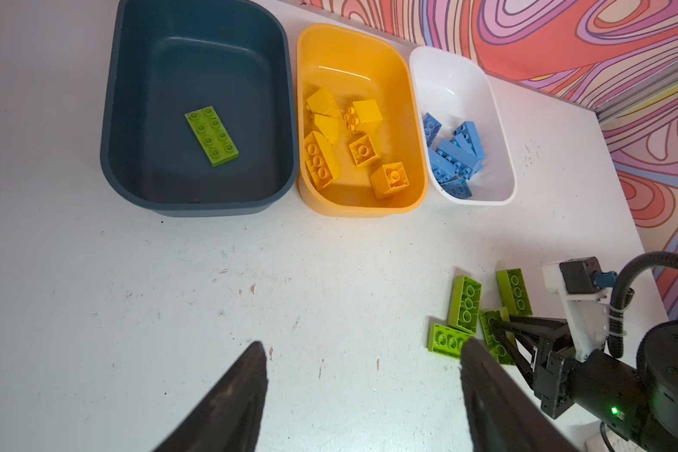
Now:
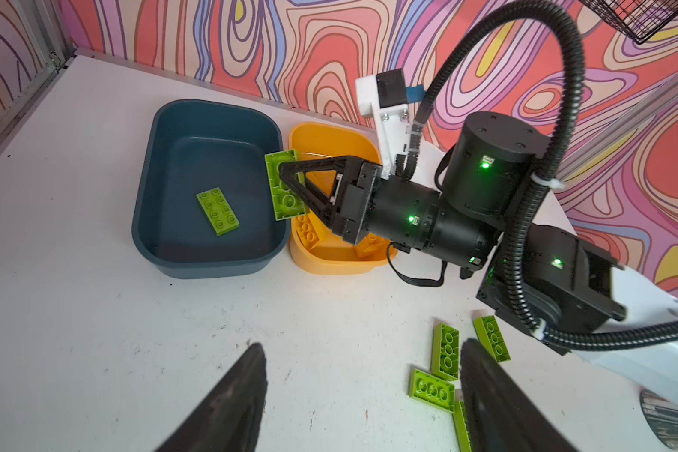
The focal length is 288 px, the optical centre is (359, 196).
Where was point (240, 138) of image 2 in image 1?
[236, 42]
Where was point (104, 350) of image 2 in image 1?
[90, 292]
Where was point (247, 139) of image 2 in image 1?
[245, 43]
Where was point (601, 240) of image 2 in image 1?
[644, 189]
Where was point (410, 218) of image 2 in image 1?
moved
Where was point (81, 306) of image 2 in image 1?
[58, 244]
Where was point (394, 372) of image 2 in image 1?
[408, 322]
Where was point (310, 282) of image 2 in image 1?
[321, 224]
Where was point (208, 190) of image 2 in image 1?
[199, 109]
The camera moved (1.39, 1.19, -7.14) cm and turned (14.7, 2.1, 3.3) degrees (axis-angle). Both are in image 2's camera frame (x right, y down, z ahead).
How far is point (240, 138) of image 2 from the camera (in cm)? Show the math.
In image 1: (236, 42)
Lens distortion: small, but non-square pixels can throw off triangulation
Estimated depth ≈ 48.3 cm
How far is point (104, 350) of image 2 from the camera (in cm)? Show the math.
In image 1: (90, 292)
Lens distortion: small, but non-square pixels can throw off triangulation
Estimated depth ≈ 29.1 cm
